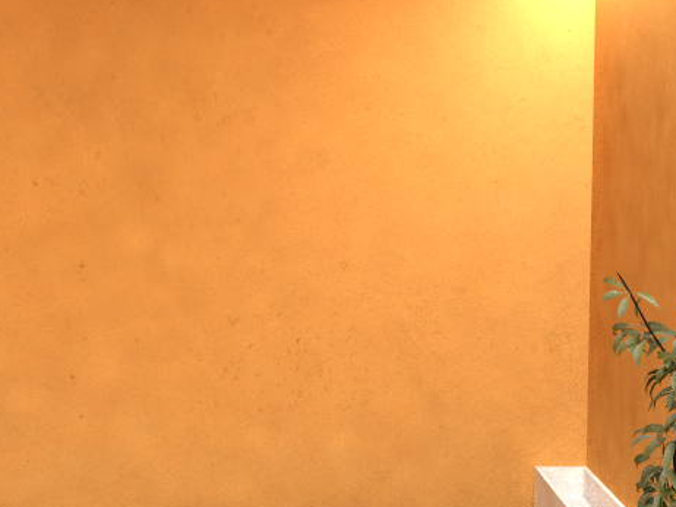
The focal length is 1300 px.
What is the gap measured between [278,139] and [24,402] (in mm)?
1717

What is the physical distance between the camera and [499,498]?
20.5 ft

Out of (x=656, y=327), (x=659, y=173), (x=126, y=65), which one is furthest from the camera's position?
(x=126, y=65)

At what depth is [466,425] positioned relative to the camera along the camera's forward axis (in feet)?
20.4

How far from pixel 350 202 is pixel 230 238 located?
23.2 inches

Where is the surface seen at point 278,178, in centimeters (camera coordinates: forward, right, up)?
(610, -28, 35)

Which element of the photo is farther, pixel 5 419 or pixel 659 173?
pixel 5 419

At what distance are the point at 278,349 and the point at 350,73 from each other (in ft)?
4.40

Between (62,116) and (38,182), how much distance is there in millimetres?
326

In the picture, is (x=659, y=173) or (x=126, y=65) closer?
(x=659, y=173)

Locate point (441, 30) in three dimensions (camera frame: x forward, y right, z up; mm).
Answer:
(6071, 485, 1049)

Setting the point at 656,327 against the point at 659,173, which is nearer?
the point at 656,327

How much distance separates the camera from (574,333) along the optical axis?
6196mm

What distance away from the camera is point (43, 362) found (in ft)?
20.1

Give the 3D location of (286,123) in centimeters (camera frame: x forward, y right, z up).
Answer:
(608, -24, 61)

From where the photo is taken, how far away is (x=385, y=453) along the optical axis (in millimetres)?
6204

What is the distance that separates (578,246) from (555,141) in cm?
51

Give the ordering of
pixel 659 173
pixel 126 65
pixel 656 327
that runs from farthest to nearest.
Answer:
pixel 126 65, pixel 659 173, pixel 656 327

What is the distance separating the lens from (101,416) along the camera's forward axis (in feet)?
20.2

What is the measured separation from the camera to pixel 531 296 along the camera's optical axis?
6.18 meters

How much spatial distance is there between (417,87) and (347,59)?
0.36 m

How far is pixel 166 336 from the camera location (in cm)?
613

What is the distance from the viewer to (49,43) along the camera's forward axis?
6013 millimetres
